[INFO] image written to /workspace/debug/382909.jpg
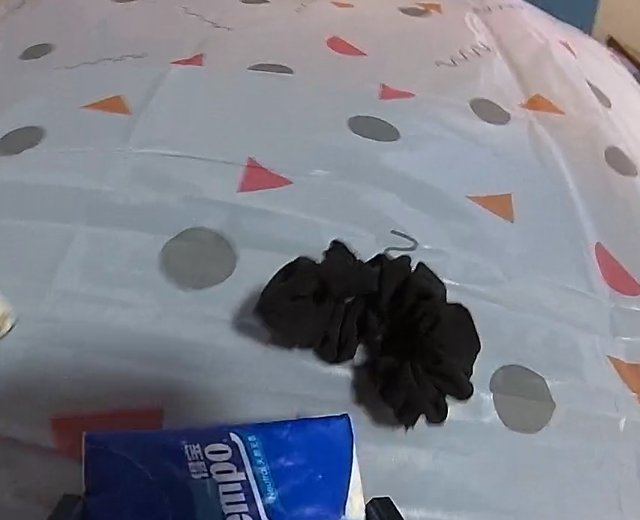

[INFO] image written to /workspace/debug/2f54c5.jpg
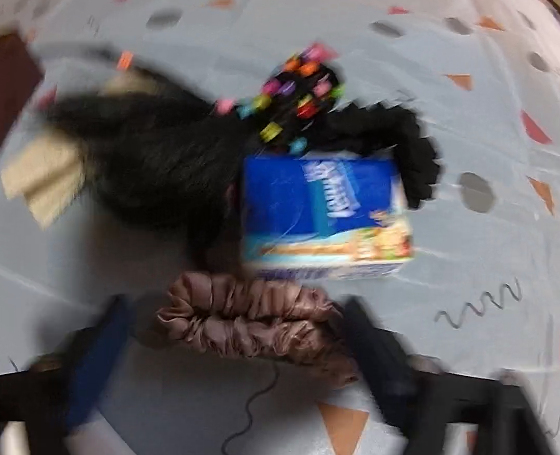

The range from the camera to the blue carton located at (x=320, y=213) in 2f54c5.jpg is 133 millimeters.
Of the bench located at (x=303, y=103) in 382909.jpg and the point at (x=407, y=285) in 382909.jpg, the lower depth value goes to the point at (x=407, y=285) in 382909.jpg.
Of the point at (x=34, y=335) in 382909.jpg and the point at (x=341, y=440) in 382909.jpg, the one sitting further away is the point at (x=34, y=335) in 382909.jpg.
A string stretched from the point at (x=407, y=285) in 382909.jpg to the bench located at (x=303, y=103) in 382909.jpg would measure 172 millimeters.
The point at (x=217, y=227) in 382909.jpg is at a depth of 190 millimeters.
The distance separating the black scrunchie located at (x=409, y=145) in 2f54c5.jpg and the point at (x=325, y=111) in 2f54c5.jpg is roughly 44 millimeters.
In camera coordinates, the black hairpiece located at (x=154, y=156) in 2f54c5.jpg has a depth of 134 millimeters.
